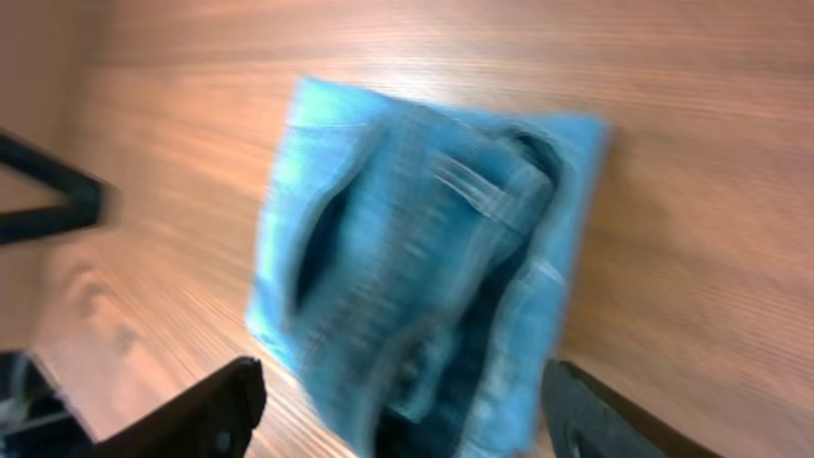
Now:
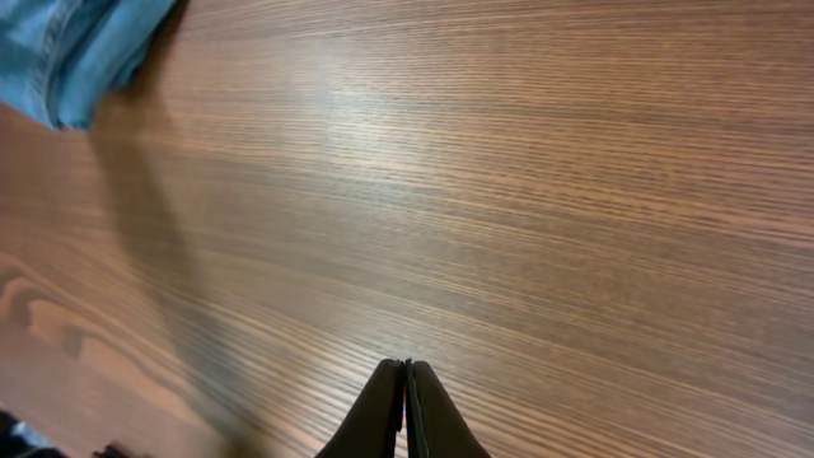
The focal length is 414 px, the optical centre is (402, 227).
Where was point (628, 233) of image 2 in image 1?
[662, 373]
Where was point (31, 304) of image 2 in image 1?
[93, 298]
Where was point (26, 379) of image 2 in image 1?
[79, 364]
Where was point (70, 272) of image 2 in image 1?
[133, 278]
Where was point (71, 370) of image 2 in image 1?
[117, 366]
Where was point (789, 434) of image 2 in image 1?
out of view
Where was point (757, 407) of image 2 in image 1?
out of view
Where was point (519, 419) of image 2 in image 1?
out of view
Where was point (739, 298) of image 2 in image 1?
out of view
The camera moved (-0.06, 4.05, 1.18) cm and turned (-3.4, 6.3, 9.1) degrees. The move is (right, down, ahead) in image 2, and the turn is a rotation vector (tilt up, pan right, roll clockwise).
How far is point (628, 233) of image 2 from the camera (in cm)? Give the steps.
Match in image 1: (662, 373)
Lens distortion: small
Corrected for the turn = (662, 373) rotated by (3.4, -6.3, -9.1) degrees = (615, 302)
Disparity in y = 302 - 233 = 69 px
Pixels from centre = 302 - 227 = 75 px
Depth = (focal length · move down - pixels from centre · move ahead) / disparity = (414 · 4.05 - 75 · 1.18) / 69 = (1676.7 - 88.5) / 69 = 1588.2 / 69 = 23.0 cm
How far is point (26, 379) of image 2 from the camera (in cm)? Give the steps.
Match in image 1: (79, 364)
Lens distortion: small
Corrected for the turn = (79, 364) rotated by (3.4, -6.3, -9.1) degrees = (34, 405)
Disparity in y = 405 - 379 = 26 px
Pixels from centre = 405 - 227 = 178 px
Depth = (focal length · move down - pixels from centre · move ahead) / disparity = (414 · 4.05 - 178 · 1.18) / 26 = (1676.7 - 210.04) / 26 = 1466.66 / 26 = 56.4 cm
